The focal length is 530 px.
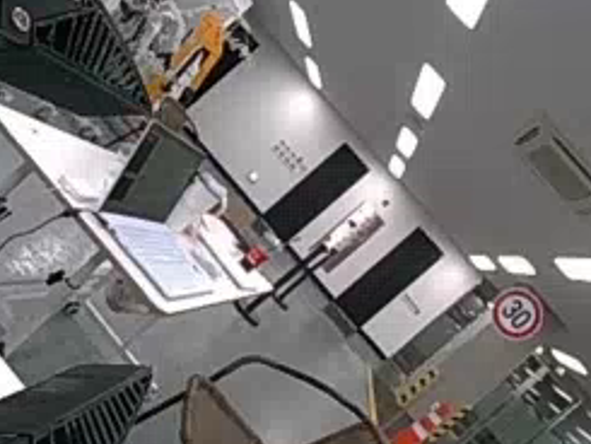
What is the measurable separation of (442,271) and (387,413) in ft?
12.264

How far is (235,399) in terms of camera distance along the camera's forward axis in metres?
3.289

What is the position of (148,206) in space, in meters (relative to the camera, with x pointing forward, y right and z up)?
(1.323, -0.360, 0.038)

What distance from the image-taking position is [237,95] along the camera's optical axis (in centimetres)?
931.9

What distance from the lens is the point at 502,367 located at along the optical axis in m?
7.416

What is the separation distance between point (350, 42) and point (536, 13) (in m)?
3.605

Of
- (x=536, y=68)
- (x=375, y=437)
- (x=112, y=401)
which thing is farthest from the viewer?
(x=536, y=68)

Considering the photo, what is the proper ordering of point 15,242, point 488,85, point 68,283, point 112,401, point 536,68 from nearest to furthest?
1. point 112,401
2. point 68,283
3. point 15,242
4. point 536,68
5. point 488,85

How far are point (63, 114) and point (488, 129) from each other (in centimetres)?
359.1

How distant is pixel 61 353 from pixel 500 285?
8610mm

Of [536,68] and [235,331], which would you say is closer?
[536,68]

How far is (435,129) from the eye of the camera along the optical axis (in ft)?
19.511

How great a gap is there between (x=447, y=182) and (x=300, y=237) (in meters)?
3.275

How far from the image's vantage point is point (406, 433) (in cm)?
441.6

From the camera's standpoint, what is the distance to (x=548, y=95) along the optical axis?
339.6 cm

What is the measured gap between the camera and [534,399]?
9.882 meters

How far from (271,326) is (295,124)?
494.4cm

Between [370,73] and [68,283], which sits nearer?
[68,283]

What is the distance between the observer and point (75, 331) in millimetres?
2166

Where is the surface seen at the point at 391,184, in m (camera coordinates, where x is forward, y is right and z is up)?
(9.637, 1.798, 0.691)

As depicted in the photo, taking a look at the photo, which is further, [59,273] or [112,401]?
[59,273]

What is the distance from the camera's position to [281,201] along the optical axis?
951.3 cm

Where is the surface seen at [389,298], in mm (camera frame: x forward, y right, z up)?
(9758, 1784, -1436)
